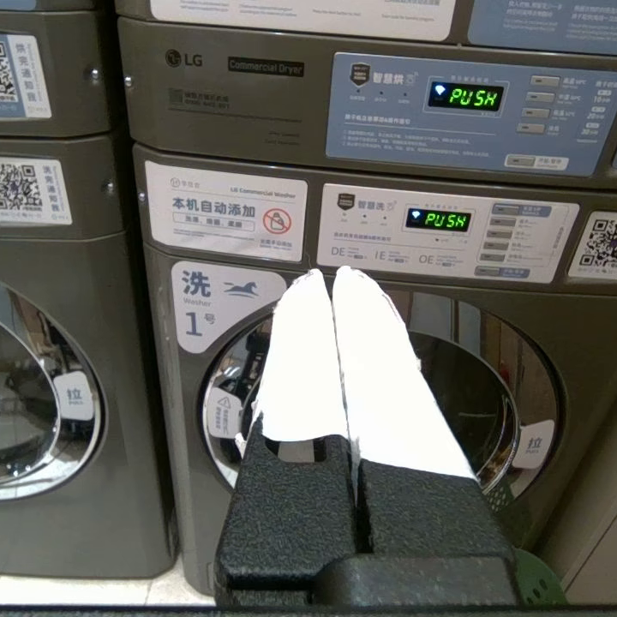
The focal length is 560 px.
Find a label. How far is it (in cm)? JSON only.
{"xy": [218, 212], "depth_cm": 65.9}
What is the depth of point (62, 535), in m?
1.12
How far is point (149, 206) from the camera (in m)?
0.68
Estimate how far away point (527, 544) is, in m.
1.02
